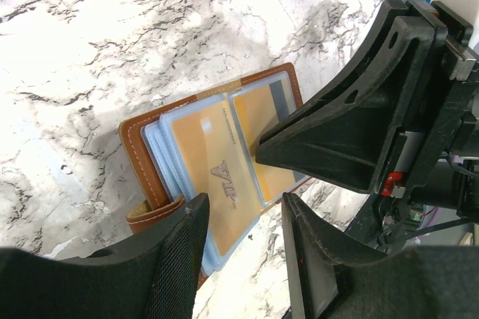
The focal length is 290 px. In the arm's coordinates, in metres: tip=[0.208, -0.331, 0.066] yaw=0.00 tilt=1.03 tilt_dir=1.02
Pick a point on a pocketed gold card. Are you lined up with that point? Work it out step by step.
Pocketed gold card: at (215, 167)
Going straight down, the gripper lands at: (192, 187)
Error right in the image ≈ 0.004 m
Error up in the image ≈ 0.015 m
Image right, in the arm's axes = (cos(yaw), sin(yaw)) = (cos(0.00), sin(0.00)) = (1.000, 0.000)
Image up, in the arm's axes = (-sin(yaw), cos(yaw)) = (0.000, 1.000)
Move = error right × image right + error up × image up = 0.004 × (1.000, 0.000) + 0.015 × (0.000, 1.000) = (0.004, 0.015) m
Goal = tip + move = (0.208, -0.331) + (0.004, 0.015) = (0.212, -0.316) m
Distance to move = √(0.004² + 0.015²) = 0.016 m
Lined up (within 0.02 m)? 0.016 < 0.02, so yes
